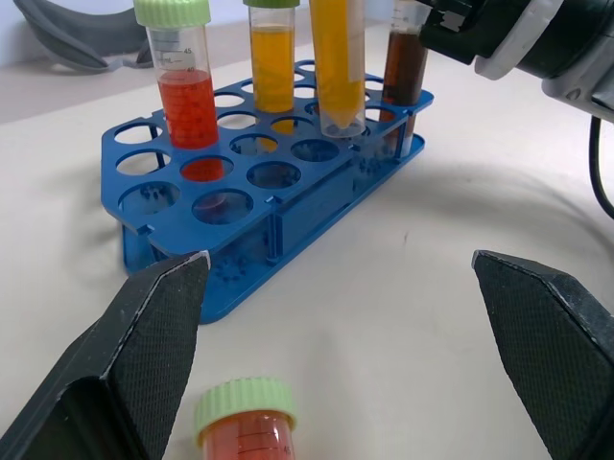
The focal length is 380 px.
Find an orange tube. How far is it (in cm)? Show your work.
Pixel: (273, 63)
Edge pixels: (251, 56), (294, 56)
Apparent span = 294 − 251 = 43 px
Real span ≈ 2.7 cm
Distance = focal length × real span ÷ apparent span = 380 × 2.7 ÷ 43 = 23.9 cm
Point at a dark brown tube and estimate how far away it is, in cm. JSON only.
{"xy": [405, 67], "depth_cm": 26.0}
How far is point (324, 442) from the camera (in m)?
0.140
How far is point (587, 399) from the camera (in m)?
0.062
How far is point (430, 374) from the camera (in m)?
0.160
